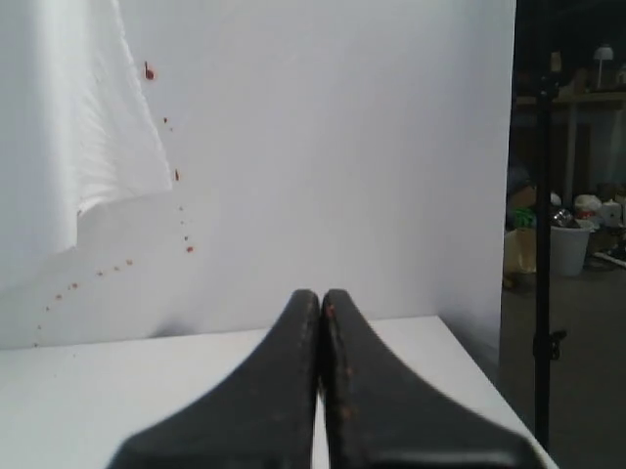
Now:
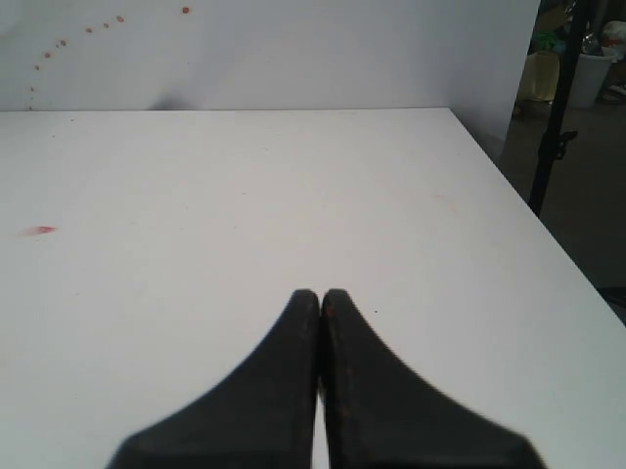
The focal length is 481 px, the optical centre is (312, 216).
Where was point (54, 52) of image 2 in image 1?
[65, 294]
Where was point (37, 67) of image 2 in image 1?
[47, 308]
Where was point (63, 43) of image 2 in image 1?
[74, 286]
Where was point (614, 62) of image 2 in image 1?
[592, 231]
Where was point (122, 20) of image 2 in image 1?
[131, 262]
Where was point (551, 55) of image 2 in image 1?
[529, 231]
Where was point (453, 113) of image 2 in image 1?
[442, 321]
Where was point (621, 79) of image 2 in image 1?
[603, 246]
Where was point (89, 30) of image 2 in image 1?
[100, 274]
